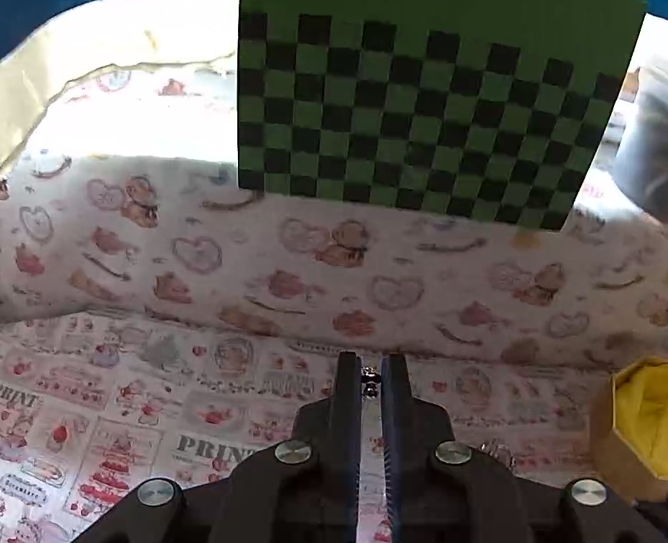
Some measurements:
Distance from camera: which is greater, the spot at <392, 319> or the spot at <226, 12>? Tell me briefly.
The spot at <392, 319> lies farther out.
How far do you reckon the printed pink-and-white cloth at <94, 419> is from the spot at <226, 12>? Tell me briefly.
Approximately 259 mm.
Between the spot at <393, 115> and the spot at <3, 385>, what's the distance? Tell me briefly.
Approximately 337 mm.
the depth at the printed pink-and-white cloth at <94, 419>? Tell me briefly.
That's 256 mm.
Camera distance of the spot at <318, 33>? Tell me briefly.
I'd say 161 mm.
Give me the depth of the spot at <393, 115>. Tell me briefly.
183 mm, roughly.
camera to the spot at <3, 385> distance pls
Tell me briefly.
About 267 mm from the camera.
